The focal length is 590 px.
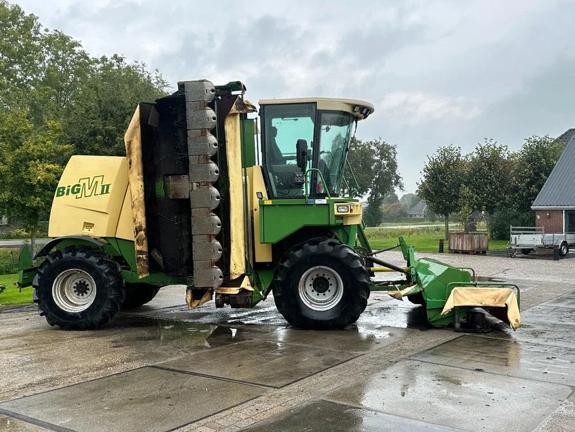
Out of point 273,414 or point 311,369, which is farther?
point 311,369

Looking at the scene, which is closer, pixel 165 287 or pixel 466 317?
pixel 466 317

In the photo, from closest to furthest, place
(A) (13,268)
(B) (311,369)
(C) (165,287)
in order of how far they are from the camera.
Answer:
(B) (311,369), (C) (165,287), (A) (13,268)

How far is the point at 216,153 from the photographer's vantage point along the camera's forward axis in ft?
28.4

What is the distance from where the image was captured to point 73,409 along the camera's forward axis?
5215 mm

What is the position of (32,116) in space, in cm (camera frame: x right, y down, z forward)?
(-1740, -679, 3997)

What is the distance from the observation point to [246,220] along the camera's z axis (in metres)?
8.88

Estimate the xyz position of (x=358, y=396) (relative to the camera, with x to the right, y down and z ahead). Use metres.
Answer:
(0.67, 1.69, 5.50)

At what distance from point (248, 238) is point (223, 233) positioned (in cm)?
38

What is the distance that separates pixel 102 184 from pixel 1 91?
34.1 meters

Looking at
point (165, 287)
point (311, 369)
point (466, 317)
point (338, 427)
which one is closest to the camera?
point (338, 427)

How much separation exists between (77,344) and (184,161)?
3009 mm

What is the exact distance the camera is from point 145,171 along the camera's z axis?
29.4ft

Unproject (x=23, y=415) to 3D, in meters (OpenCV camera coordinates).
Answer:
(-2.27, 1.72, 5.04)

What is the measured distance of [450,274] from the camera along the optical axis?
8.80 meters

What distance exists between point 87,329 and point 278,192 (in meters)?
3.60

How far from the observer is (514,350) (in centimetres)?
735

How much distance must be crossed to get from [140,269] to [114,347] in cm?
149

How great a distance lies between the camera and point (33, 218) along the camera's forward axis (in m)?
17.4

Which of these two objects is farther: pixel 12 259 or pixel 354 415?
pixel 12 259

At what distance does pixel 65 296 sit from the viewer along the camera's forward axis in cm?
915

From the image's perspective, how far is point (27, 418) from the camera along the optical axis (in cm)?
498

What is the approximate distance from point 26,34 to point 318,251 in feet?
134
